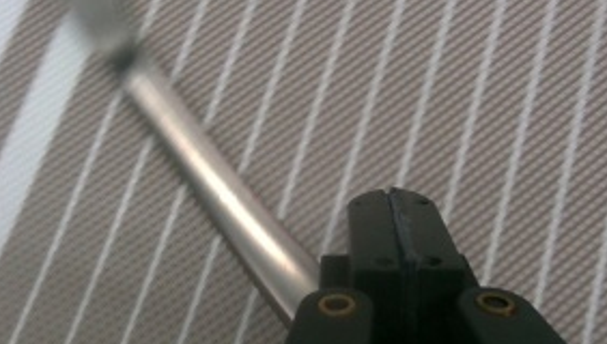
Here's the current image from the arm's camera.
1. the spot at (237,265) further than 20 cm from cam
No.
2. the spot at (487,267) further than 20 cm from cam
No.
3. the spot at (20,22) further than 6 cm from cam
Yes.
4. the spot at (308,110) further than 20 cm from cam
No.
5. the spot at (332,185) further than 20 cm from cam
No.
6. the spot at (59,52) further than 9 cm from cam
Yes.
